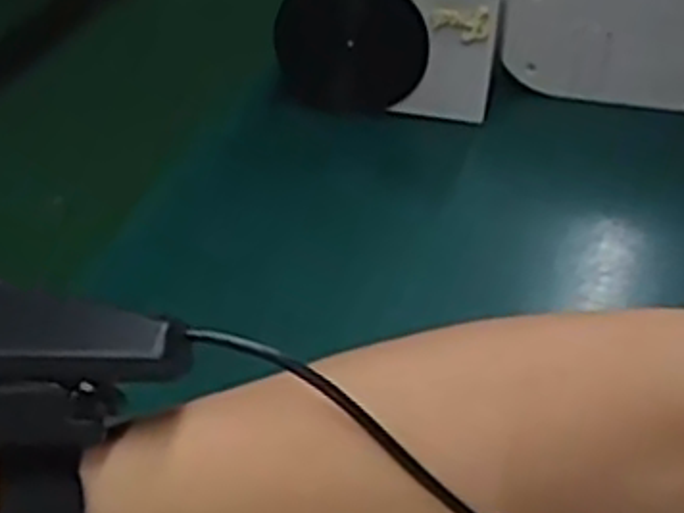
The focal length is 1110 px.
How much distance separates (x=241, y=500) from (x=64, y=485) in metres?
0.045

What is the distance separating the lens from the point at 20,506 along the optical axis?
27.7 centimetres

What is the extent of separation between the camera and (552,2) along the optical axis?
69.5 cm

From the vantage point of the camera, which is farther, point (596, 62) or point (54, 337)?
point (596, 62)

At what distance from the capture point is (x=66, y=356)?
10.87 inches

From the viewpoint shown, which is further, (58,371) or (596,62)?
(596,62)

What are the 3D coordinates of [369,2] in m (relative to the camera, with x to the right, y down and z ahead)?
(0.017, -0.154, 0.670)

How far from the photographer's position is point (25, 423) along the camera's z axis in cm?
27.5

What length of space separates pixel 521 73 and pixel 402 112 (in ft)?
0.282

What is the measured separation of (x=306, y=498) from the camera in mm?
291

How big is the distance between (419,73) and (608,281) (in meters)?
0.194

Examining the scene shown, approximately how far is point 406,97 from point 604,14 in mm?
132

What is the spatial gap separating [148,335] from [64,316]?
2.2 cm

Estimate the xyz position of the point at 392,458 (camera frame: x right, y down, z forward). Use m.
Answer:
(0.013, 0.052, 0.290)

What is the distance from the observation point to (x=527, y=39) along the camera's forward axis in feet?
2.349

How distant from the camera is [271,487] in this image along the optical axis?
28.8 centimetres

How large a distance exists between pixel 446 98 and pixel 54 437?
47.3cm

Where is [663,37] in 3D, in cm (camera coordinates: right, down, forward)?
(19.9, -13.6, 68.9)

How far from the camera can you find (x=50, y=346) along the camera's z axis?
0.907ft

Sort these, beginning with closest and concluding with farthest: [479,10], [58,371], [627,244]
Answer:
[58,371] → [627,244] → [479,10]

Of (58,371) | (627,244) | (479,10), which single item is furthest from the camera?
(479,10)

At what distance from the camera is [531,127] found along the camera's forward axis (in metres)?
0.718
